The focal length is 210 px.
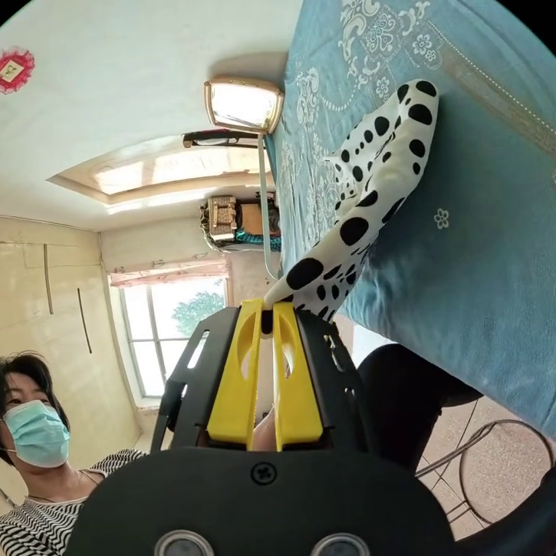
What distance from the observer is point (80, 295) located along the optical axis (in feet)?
10.828

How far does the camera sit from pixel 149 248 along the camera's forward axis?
164.97 inches

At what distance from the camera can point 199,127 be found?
5.147ft

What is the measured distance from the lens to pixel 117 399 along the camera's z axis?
3769 mm

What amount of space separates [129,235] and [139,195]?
1743 millimetres

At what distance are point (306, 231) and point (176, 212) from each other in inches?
147.17

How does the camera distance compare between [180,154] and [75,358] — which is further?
[75,358]

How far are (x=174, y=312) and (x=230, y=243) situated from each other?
7.478ft

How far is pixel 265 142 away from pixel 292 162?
2.071 feet

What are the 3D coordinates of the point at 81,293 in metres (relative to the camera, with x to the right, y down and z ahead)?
(-4.109, 0.162, 3.352)

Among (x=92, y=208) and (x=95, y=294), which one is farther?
(x=95, y=294)

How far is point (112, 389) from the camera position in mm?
3700

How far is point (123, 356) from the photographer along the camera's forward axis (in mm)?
4321

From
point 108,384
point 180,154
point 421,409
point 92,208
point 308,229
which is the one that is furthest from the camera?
point 108,384

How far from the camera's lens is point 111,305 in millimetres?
4185

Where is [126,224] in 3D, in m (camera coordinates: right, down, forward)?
(-3.251, -1.281, 3.952)

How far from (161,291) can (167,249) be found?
3.354 ft

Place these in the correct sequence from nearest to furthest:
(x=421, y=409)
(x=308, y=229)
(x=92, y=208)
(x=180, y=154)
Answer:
(x=421, y=409)
(x=308, y=229)
(x=180, y=154)
(x=92, y=208)

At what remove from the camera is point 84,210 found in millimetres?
2636

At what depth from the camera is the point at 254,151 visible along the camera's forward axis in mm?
2280

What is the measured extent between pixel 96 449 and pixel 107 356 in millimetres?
2228

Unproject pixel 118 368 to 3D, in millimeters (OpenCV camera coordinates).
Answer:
(-4055, 2165, 4173)

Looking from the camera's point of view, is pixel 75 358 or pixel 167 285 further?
pixel 167 285
